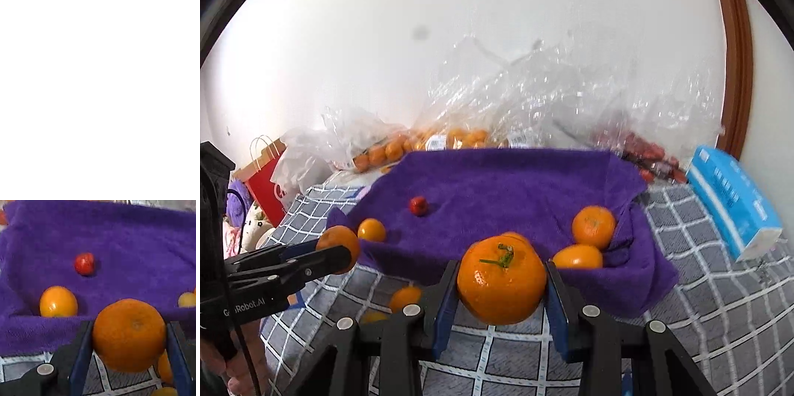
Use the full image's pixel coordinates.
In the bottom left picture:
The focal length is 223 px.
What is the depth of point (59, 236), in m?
0.275
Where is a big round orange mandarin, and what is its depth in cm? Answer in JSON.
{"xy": [129, 334], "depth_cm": 10.2}
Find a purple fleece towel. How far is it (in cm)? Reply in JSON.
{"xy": [133, 244], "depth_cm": 31.2}
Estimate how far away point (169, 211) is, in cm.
36.0
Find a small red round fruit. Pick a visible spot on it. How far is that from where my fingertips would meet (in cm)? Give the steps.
Where the fingertips would meet: pixel (128, 328), depth ≈ 13.1 cm
Small red round fruit: pixel (85, 264), depth ≈ 22.8 cm
Forward = object depth - fingertip depth = 22.8 - 13.1 = 9.7 cm
Right of the fingertips ≈ -4.5 cm
Down from the fingertips ≈ -4.2 cm
Straight-line distance = √(forward² + right² + down²) = √(9.7² + (-4.5)² + (-4.2)²) = 11.5 cm
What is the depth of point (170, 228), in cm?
36.7
